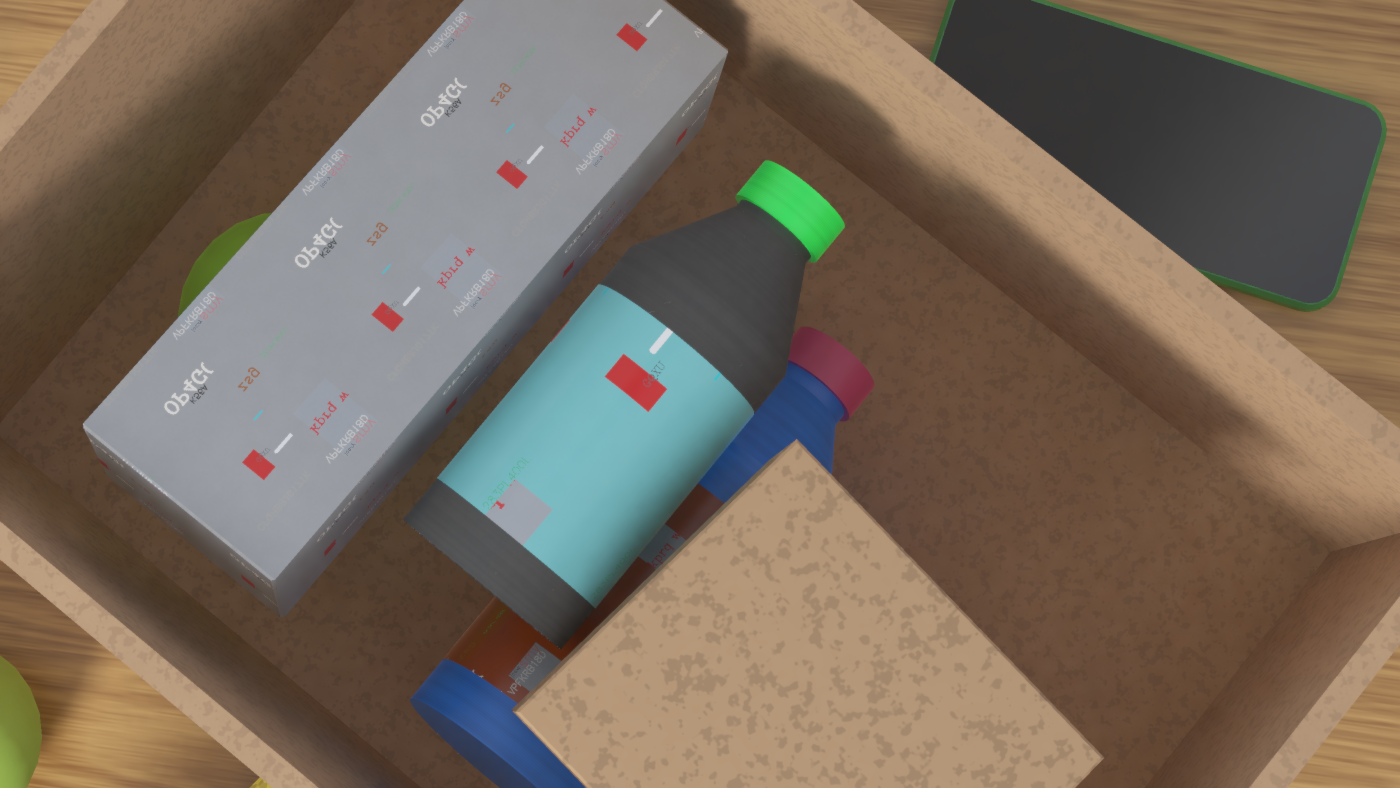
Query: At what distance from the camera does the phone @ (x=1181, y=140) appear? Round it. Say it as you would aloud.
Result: eighty-nine centimetres
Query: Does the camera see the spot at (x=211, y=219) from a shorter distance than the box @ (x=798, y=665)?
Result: no
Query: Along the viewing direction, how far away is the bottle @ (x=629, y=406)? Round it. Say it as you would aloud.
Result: seventy-four centimetres
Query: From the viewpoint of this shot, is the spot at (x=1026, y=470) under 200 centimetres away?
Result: yes
